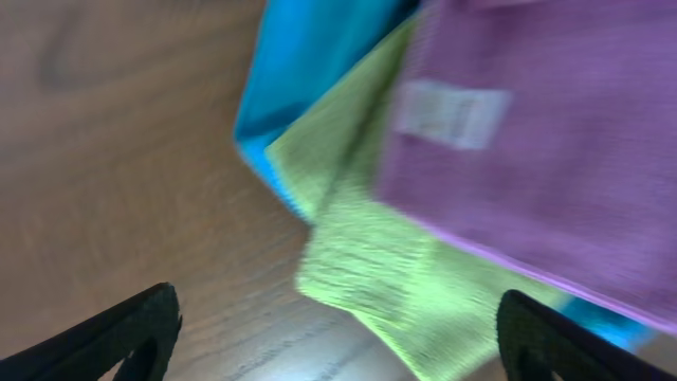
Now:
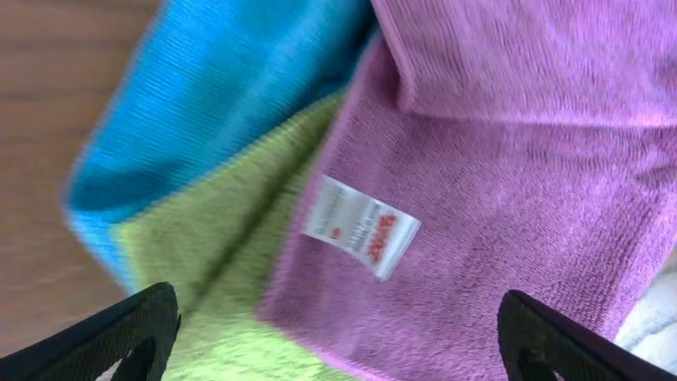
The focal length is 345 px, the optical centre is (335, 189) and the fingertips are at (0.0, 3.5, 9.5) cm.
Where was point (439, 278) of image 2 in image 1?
[541, 158]
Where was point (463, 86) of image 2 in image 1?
out of view
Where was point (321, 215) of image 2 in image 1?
[411, 115]
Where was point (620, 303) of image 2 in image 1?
out of view
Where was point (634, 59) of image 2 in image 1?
out of view
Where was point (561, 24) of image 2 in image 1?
out of view
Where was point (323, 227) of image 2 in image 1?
[415, 124]
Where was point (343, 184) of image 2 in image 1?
[431, 85]
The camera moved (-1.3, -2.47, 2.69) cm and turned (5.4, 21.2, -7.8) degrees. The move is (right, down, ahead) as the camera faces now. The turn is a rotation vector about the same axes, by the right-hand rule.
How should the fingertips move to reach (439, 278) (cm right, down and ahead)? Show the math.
Match in image 1: (541, 158)
Lens distortion: small
With the camera's turn undone = (541, 158) rotated by (-5.4, -21.2, 7.8) degrees = (394, 209)
Parallax in y = 209 - 278 = -69 px
Pixels from centre = 209 - 189 = 20 px
Depth = (focal length * move down - pixels from centre * move ahead) / parallax = (345 * (-2.47) - 20 * 2.69) / (-69) = (-852.15 - 53.8) / (-69) = -905.95 / (-69) = 13.1 cm
Right of the camera = (x - centre x) * depth / focal length = (439 - 335) * 13.1 / 345 = 3.9 cm
Down from the camera = (y - centre y) * depth / focal length = (278 - 189) * 13.1 / 345 = 3.4 cm
Offset = (right, down, depth) - fingertips = (3.9, 3.4, 13.1) - (0.0, 3.5, 9.5) = (3.9, -0.1, 3.6) cm
Between the fingers? no
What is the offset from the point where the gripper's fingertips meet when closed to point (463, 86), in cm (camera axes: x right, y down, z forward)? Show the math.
Match in image 1: out of view, so can't triangulate
Estimated depth ~ 13.1 cm
Right of the camera = (x - centre x) * depth / focal length = (463 - 335) * 13.1 / 345 = 4.9 cm
Down from the camera = (y - centre y) * depth / focal length = (86 - 189) * 13.1 / 345 = -3.9 cm
Offset = (right, down, depth) - fingertips = (4.9, -3.9, 13.1) - (0.0, 3.5, 9.5) = (4.9, -7.4, 3.6) cm
Between the fingers? no
